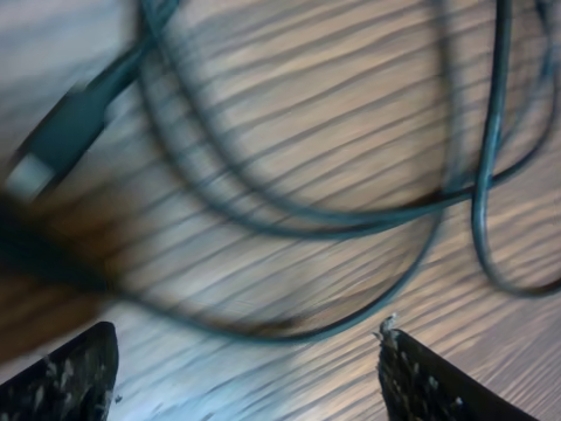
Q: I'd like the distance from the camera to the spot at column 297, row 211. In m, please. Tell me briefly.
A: The spot at column 297, row 211 is at a depth of 0.131 m.
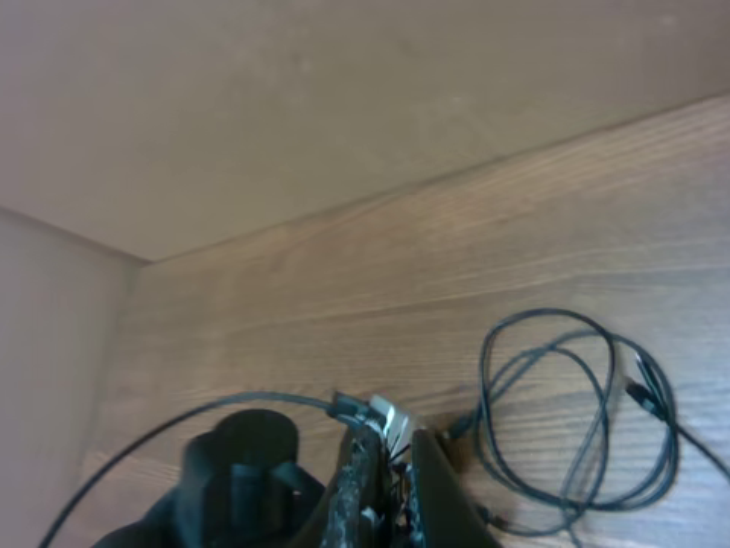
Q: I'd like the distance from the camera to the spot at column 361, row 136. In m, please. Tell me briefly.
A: The spot at column 361, row 136 is at a depth of 0.562 m.
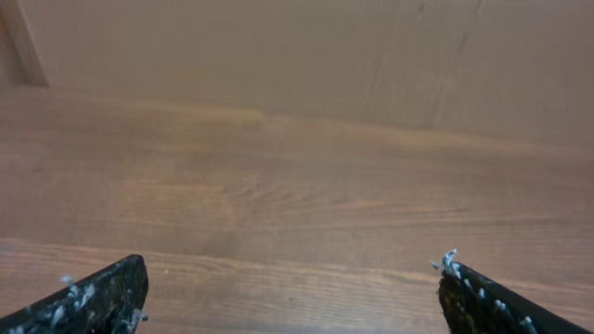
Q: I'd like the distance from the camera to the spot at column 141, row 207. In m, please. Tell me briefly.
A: The spot at column 141, row 207 is at a depth of 0.394 m.
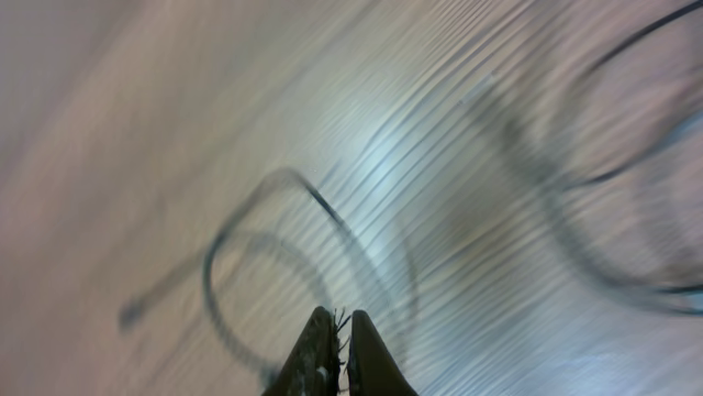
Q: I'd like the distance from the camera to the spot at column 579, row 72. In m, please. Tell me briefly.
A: The spot at column 579, row 72 is at a depth of 0.274 m.
